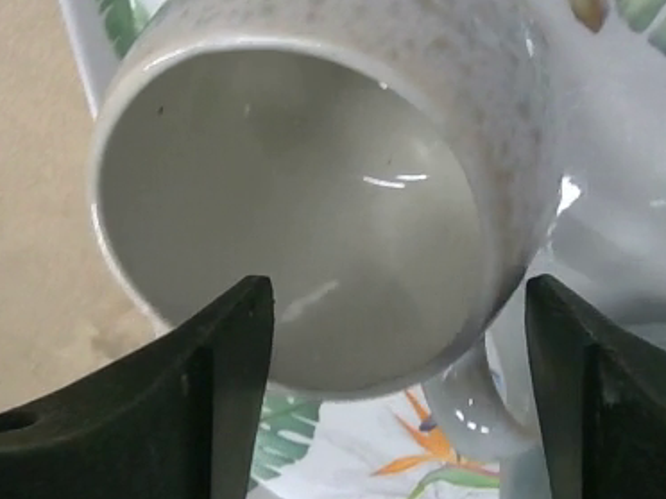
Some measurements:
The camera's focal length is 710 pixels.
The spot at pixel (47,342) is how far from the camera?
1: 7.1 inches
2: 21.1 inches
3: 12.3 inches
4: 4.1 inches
3
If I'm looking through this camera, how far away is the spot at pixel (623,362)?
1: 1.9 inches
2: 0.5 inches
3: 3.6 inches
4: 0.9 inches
3
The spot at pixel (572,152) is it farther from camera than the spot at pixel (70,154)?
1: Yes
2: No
2
